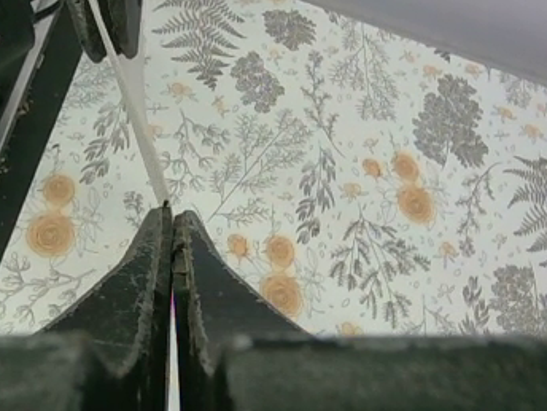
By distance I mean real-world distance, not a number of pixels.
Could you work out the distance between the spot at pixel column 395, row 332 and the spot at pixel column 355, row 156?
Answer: 17.3 centimeters.
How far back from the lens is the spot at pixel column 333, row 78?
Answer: 67.5 centimeters.
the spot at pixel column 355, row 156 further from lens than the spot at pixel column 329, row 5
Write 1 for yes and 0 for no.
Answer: 0
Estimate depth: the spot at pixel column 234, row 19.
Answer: 66.1 centimeters.
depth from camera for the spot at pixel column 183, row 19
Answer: 63.6 centimeters.
